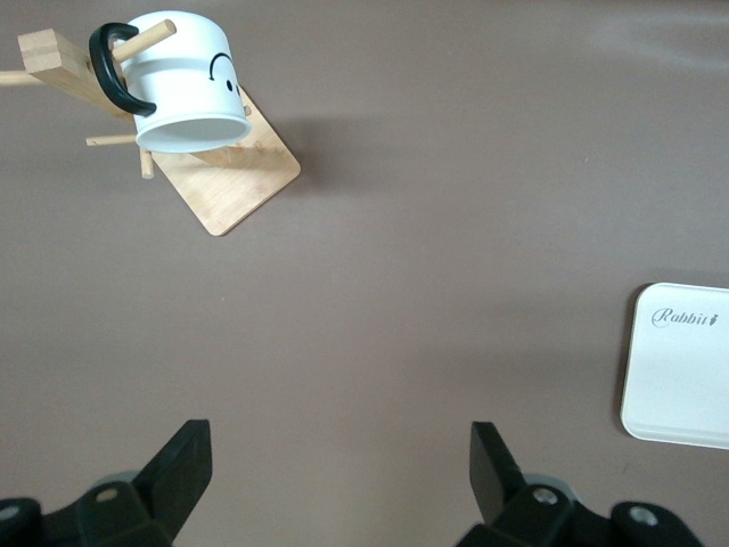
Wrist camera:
how much sideways and how much vertical for the gripper to target the cup
Answer in centimetres. Reply in plain English. Correction is 13 cm left and 18 cm up.
how much sideways and how much vertical for the gripper to target the black loop handle
Answer in centimetres. Reply in plain English. Correction is 17 cm left and 22 cm up.
What advance is still needed to bring the fingertips level with the black loop handle? Answer in centimetres. Reply in plain English. Approximately 16 cm.
How far does the arm still need to advance before the fingertips are even with the cup? Answer in centimetres. Reply in plain English. 18 cm more.
